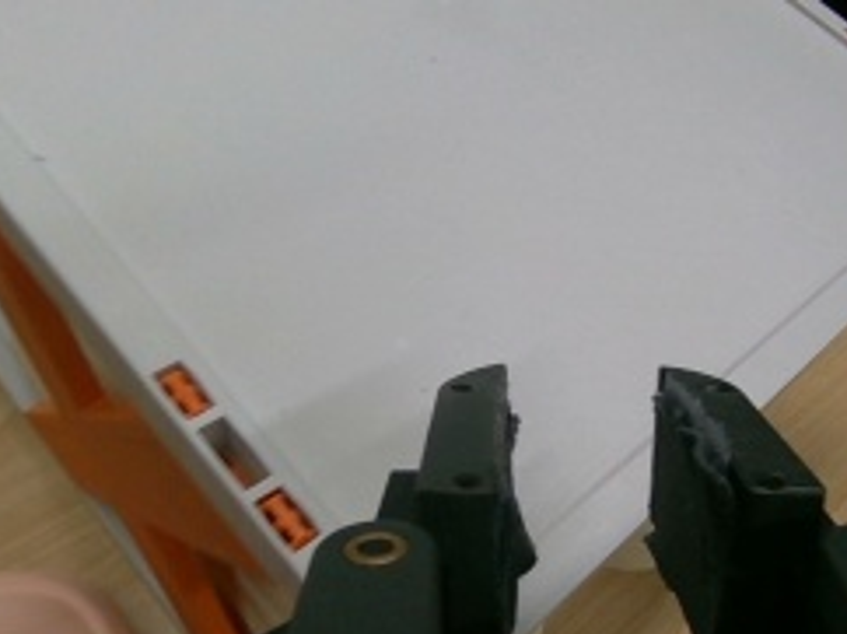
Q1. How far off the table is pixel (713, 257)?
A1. 0.169 m

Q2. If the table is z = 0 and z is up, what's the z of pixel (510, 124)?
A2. 0.170 m

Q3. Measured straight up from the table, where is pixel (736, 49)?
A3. 0.170 m

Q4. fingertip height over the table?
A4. 0.188 m

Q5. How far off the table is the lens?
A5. 0.278 m

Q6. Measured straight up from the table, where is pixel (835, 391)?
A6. 0.000 m

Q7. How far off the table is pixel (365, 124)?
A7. 0.170 m

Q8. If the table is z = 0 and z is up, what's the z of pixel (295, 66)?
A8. 0.170 m

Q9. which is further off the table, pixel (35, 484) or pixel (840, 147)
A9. Pixel (840, 147)

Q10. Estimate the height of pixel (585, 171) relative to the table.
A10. 0.169 m

